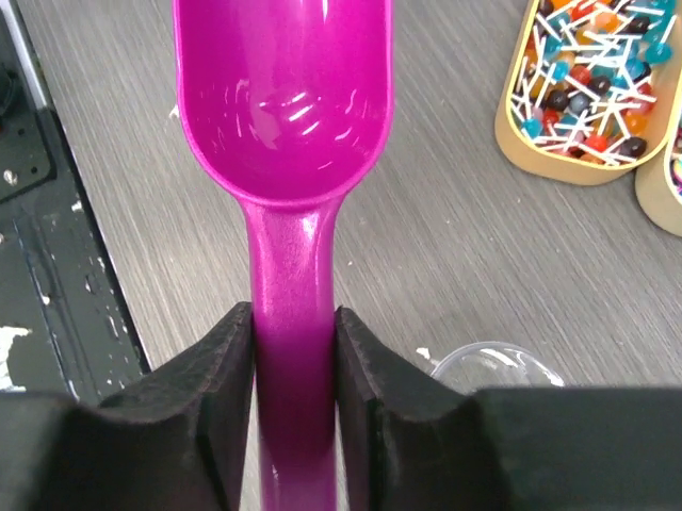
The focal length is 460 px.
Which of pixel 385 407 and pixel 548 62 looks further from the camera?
pixel 548 62

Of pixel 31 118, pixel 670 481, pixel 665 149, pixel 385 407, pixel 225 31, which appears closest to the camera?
pixel 670 481

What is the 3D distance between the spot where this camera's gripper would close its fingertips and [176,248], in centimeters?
24.3

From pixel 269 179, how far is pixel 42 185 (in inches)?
14.18

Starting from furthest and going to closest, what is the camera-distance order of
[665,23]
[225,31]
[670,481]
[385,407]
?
[665,23] → [225,31] → [385,407] → [670,481]

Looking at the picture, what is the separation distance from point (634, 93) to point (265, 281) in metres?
0.32

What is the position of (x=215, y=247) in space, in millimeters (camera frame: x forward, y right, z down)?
(358, -99, -6)

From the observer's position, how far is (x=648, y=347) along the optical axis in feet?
1.06

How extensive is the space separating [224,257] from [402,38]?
22.8cm

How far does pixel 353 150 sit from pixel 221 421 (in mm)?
70

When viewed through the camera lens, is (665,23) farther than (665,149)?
Yes

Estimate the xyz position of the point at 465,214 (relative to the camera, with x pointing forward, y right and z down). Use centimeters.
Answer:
(35.0, 9.1, -3.0)

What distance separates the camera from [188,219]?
36.4 cm

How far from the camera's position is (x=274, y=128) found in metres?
0.12

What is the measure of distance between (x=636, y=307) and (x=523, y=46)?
0.19 m

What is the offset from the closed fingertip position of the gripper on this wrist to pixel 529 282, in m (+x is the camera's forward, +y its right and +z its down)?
(0.189, 0.148, -0.001)

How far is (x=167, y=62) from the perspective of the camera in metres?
0.39

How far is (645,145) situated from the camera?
321 millimetres

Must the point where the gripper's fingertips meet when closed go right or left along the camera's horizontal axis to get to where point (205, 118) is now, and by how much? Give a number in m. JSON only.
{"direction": "left", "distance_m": 0.017}

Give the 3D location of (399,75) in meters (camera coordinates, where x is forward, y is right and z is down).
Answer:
(0.375, 0.045, -0.144)

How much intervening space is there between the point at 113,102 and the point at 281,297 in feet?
1.18

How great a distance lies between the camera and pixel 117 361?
1.131 ft

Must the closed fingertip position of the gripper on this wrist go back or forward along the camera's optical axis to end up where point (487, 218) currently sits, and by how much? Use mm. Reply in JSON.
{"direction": "forward", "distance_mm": 200}

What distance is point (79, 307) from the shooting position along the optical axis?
0.35m

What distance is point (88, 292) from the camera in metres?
0.36

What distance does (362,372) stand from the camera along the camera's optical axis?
0.09 meters

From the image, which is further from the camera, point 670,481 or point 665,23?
point 665,23
